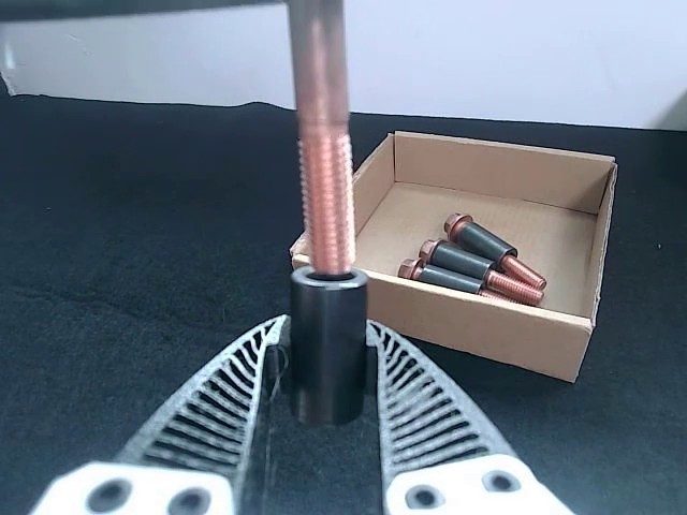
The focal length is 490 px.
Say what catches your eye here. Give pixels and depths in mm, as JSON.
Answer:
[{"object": "upright black sleeve", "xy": [327, 359], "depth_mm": 115}]

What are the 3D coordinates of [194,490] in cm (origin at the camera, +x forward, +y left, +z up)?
(7.4, 2.2, -3.6)

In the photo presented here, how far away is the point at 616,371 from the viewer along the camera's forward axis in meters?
0.253

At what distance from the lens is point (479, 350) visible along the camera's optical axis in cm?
26.3

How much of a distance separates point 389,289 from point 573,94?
0.314 metres

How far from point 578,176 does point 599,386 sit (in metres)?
0.156

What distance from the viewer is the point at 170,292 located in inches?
13.67

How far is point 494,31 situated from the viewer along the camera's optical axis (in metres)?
0.443

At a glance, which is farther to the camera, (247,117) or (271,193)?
(247,117)

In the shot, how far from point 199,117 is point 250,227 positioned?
262 millimetres

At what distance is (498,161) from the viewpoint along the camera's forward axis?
35.9 centimetres

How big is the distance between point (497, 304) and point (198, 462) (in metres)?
0.187

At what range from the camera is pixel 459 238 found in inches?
12.84

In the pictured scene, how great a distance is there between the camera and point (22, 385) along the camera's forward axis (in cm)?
29.7

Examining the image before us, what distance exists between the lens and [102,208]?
1.466 feet

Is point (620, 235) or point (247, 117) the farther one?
point (247, 117)

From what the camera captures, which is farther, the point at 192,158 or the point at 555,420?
the point at 192,158

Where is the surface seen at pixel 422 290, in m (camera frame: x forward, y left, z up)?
(0.254, -0.044, -0.021)
